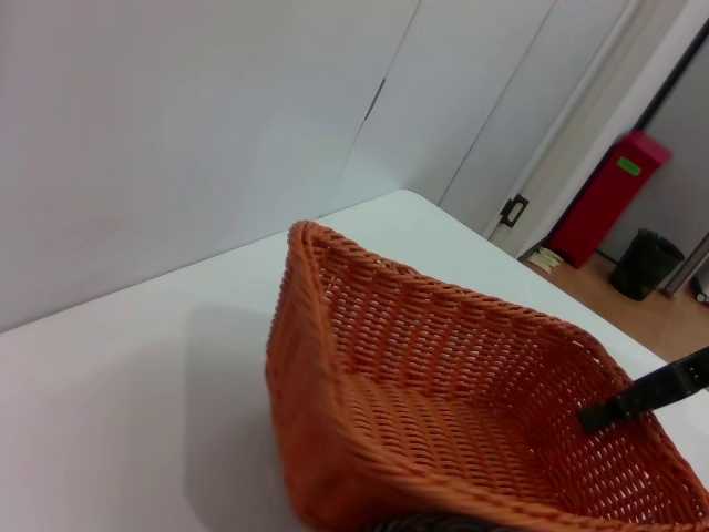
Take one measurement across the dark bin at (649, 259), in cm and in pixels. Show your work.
Real span ≈ 31.2 cm
Edges: (627, 296), (665, 238)
Span in the image = √((665 − 627)² + (296 − 238)²) = 69 px
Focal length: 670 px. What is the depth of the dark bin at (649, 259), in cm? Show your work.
Distance = focal length × real span / span in the image = 670 × 31.2 / 69 = 303.0 cm
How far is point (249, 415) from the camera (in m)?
0.45
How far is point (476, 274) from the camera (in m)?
0.78
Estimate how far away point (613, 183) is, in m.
2.96
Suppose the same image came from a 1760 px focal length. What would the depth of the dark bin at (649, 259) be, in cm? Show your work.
Distance = focal length × real span / span in the image = 1760 × 31.2 / 69 = 795.8 cm
